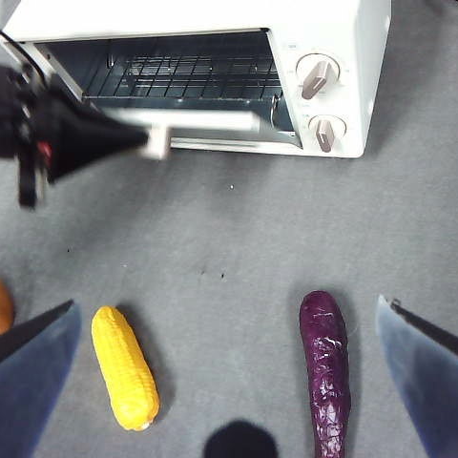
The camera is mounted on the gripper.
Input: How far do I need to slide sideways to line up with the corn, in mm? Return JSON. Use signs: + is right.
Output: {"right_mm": -105}
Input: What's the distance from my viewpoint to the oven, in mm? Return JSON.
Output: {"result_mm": 340}
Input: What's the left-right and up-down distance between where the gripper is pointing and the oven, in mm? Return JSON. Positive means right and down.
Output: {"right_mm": 86, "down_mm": -75}
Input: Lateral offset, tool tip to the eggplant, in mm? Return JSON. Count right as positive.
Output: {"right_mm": 79}
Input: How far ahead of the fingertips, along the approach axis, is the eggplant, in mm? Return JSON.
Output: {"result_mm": 180}
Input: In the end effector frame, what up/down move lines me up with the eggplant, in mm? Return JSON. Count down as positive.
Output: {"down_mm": 176}
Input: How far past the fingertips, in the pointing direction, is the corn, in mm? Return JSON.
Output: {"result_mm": 222}
